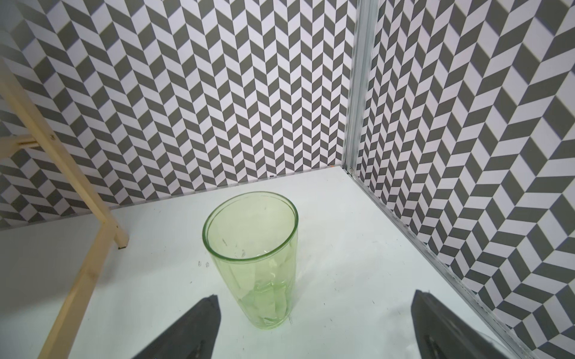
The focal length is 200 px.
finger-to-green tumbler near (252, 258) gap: 6.3 cm.
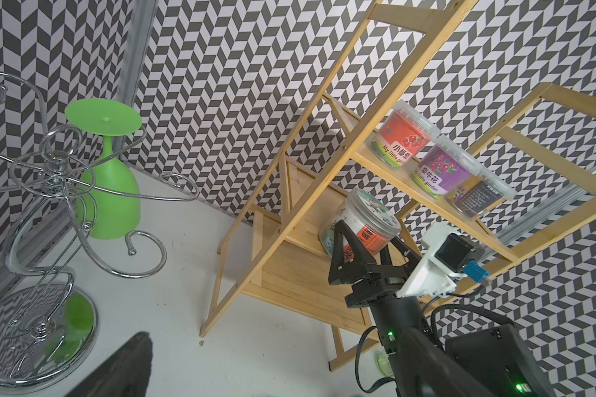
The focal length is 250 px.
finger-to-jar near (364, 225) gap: 29.0 cm.
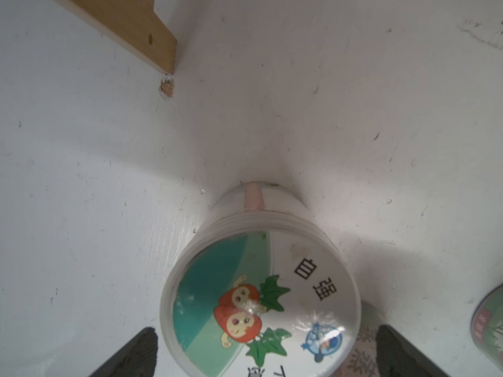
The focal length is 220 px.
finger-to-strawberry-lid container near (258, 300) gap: 1.7 cm.
